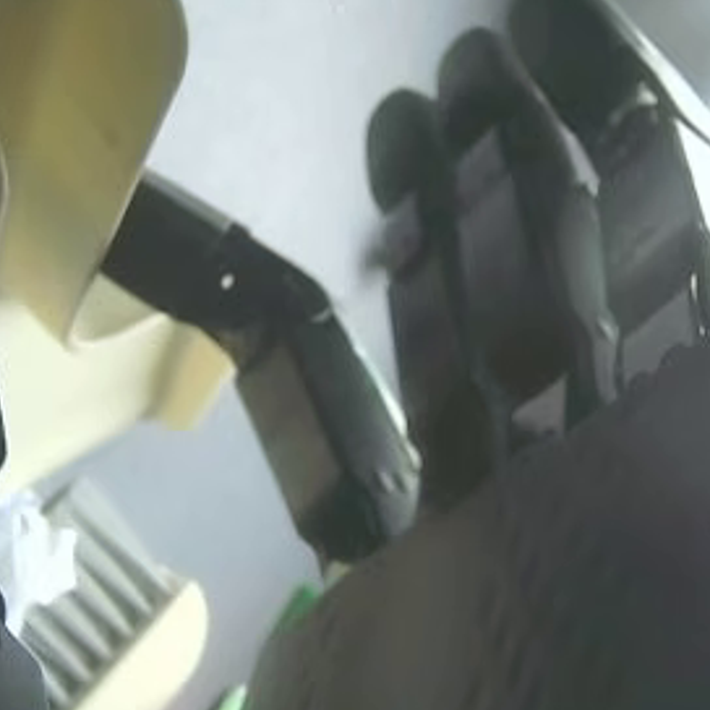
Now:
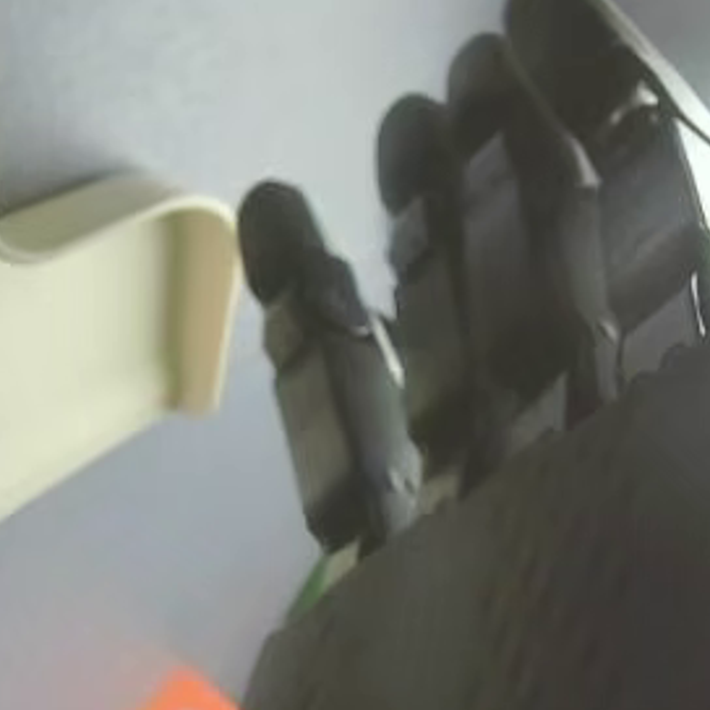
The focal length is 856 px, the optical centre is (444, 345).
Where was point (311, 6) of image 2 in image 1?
[278, 67]
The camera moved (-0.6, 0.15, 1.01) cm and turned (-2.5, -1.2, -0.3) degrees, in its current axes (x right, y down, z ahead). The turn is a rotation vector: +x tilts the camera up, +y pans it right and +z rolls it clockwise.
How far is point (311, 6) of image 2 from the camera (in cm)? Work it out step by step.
Match in image 1: (278, 67)
Lens distortion: small
Without the rotation = (278, 67) rotated by (2.5, 1.2, 0.3) degrees = (296, 25)
Parallax in y = 25 − 6 = 19 px
Pixels from centre = 25 − 345 = -320 px
Depth = (focal length × move down − pixels from centre × move ahead) / parallax = (856 × 0.15 − (-320) × 1.01) / 19 = (128.4 − (-323.2)) / 19 = 451.6 / 19 = 23.8 cm
